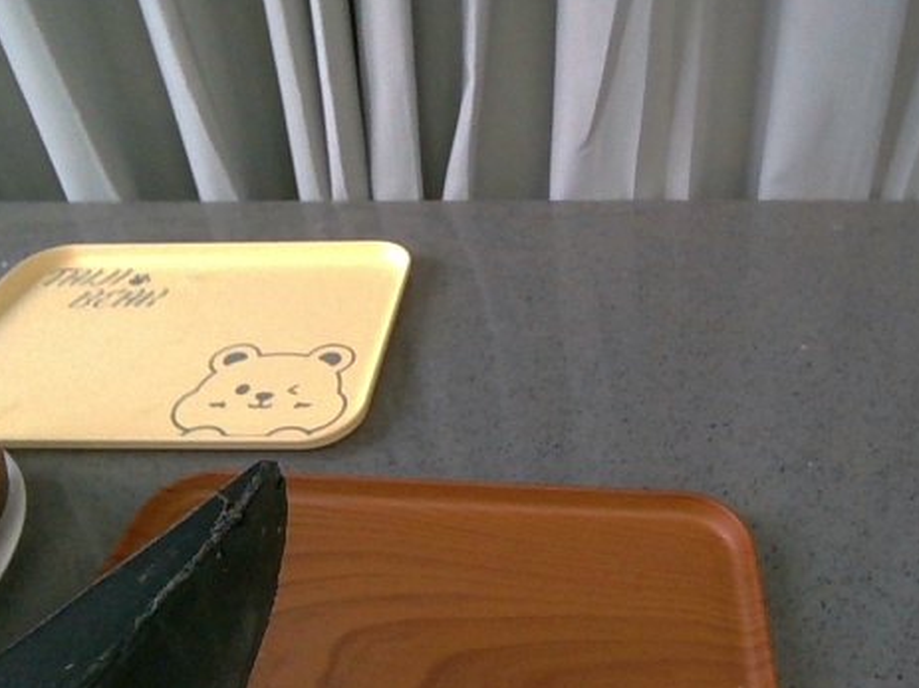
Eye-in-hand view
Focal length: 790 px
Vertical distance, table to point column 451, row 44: 14 cm
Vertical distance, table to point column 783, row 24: 16 cm
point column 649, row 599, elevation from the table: 0 cm
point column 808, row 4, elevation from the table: 17 cm
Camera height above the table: 31 cm
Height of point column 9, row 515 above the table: 4 cm
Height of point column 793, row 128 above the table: 7 cm
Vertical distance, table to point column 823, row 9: 17 cm
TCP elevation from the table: 24 cm
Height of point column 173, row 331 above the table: 0 cm
